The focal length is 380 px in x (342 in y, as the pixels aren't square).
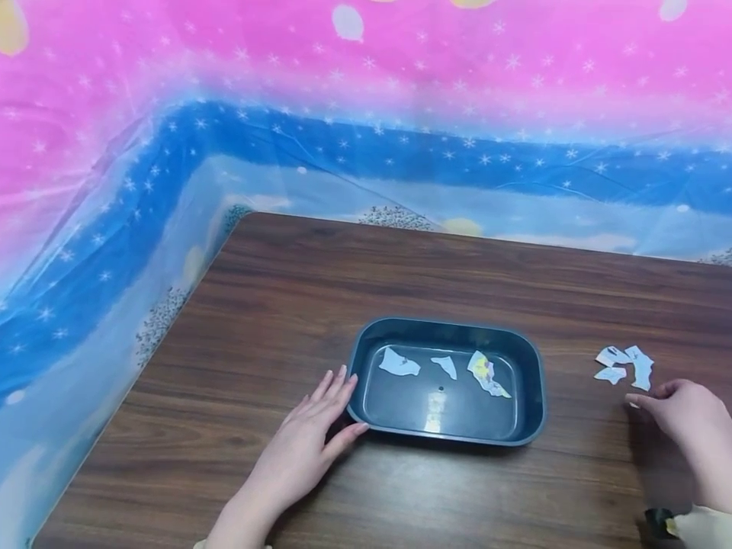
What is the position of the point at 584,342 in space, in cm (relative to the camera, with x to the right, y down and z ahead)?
(33.6, 11.7, 55.1)

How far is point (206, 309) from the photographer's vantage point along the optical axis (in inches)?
24.49

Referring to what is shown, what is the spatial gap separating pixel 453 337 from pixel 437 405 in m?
0.112

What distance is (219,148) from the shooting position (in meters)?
0.676

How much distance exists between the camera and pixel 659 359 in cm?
52.4

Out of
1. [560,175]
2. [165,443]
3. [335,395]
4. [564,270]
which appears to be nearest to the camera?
[335,395]

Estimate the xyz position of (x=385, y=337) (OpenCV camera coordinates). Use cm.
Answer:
(3.1, 10.4, 56.9)

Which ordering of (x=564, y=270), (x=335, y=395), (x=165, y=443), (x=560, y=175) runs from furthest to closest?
(x=564, y=270), (x=560, y=175), (x=165, y=443), (x=335, y=395)

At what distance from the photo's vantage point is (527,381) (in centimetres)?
50.3

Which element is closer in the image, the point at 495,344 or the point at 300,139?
the point at 495,344

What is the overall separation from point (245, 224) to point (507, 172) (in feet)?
1.571

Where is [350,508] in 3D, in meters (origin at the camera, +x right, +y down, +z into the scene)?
(-0.016, 0.295, 0.435)

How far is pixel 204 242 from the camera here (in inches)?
27.43

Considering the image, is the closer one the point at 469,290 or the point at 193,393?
the point at 193,393

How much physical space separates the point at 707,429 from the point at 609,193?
39.1 centimetres

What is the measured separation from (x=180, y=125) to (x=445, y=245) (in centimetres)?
47.0

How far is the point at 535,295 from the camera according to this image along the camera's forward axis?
61.1 cm

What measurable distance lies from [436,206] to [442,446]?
16.66 inches

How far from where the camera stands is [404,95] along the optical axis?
20.06 inches

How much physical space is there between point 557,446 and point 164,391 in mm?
521

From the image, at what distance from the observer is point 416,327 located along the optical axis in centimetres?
56.8

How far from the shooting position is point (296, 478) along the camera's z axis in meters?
0.379

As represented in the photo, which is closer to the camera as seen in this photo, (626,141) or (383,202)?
(626,141)
